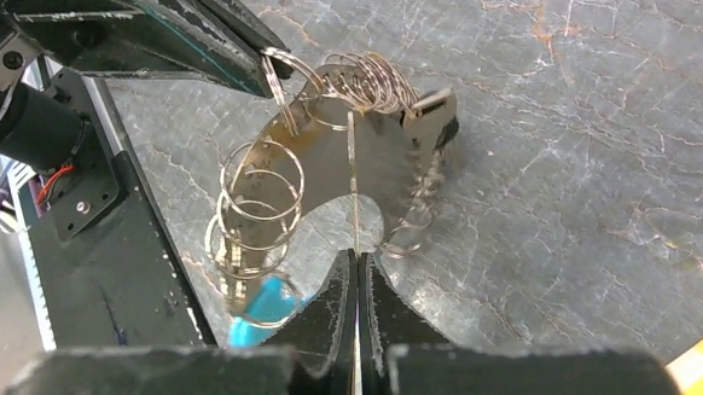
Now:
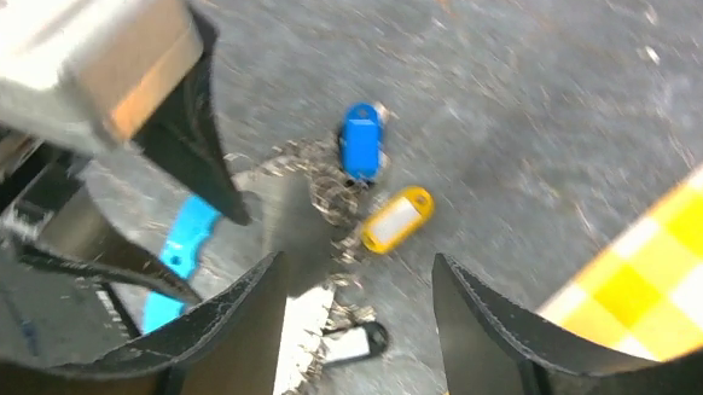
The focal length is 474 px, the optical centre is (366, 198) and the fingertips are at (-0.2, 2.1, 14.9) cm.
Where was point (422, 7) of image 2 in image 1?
[524, 46]
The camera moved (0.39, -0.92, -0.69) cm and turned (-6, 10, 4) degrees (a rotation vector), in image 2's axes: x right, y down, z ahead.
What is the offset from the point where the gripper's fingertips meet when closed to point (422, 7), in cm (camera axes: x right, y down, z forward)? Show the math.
Same point in image 1: (524, 46)
Lens distortion: small
Corrected for the turn = (524, 46) rotated by (6, -10, -4) degrees = (428, -11)
Parallax in y = -11 - 7 = -18 px
Pixels from centre = -11 - 198 = -209 px
Depth = (focal length * move down - pixels from centre * move ahead) / parallax = (474 * (-0.92) - (-209) * (-0.69)) / (-18) = (-436.08 - 144.21) / (-18) = -580.29 / (-18) = 32.2 cm
Right of the camera = (x - centre x) * depth / focal length = (422 - 366) * 32.2 / 474 = 3.8 cm
Down from the camera = (y - centre y) * depth / focal length = (7 - 198) * 32.2 / 474 = -13.0 cm
From the fingertips = (right, down, depth) - fingertips = (3.8, -13.0, 32.2) - (-0.2, 2.1, 14.9) = (4.0, -15.1, 17.3) cm
Between the fingers? no
